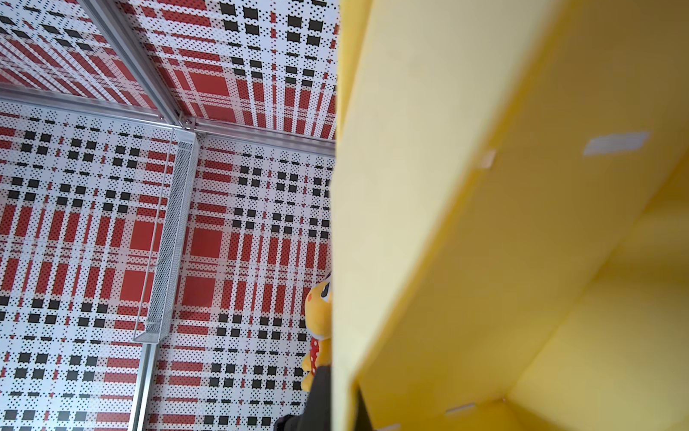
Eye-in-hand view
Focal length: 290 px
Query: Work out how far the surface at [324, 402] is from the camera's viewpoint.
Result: Approximately 7.4 centimeters
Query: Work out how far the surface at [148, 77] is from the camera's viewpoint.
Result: Approximately 53.8 centimeters
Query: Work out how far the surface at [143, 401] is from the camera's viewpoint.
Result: Approximately 62.4 centimeters
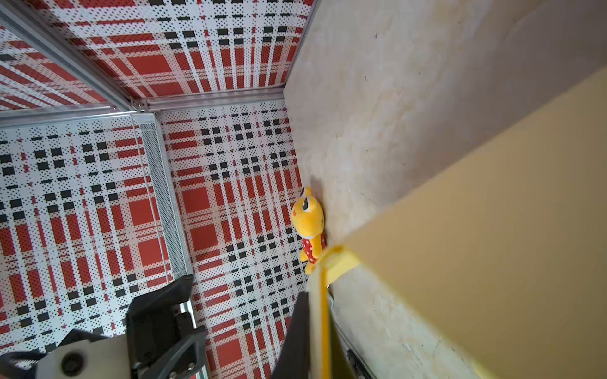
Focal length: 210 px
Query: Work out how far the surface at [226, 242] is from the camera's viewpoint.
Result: Approximately 70.0 centimeters
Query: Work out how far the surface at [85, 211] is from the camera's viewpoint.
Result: Approximately 59.5 centimeters
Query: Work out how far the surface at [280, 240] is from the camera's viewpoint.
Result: Approximately 75.2 centimeters
